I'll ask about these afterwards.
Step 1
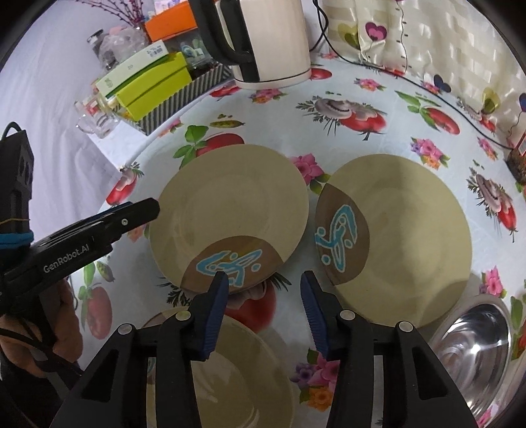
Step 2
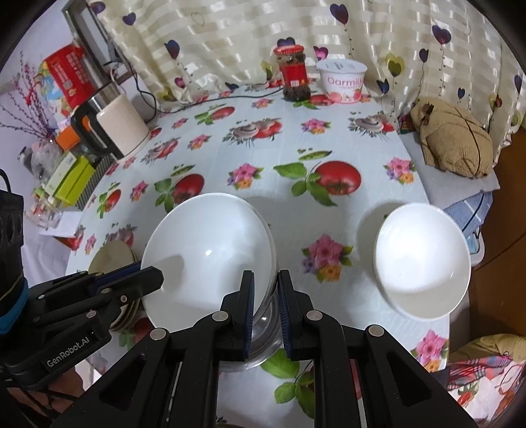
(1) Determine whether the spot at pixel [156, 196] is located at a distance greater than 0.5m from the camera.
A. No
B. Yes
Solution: A. No
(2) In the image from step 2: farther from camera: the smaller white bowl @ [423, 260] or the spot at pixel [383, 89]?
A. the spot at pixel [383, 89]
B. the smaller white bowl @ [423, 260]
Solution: A. the spot at pixel [383, 89]
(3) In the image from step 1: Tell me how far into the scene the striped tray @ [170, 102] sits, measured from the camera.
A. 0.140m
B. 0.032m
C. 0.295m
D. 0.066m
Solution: C. 0.295m
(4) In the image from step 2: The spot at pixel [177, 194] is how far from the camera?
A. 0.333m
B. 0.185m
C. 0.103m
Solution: A. 0.333m
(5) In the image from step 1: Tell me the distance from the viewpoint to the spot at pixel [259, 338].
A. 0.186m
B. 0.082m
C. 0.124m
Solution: C. 0.124m
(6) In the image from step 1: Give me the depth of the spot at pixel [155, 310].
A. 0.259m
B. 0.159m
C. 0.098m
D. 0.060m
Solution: B. 0.159m
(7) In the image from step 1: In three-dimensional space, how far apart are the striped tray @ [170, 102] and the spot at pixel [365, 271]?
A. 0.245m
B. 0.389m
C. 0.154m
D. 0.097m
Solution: B. 0.389m
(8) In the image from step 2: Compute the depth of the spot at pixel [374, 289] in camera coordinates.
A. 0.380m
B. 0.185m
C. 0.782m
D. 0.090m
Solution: B. 0.185m
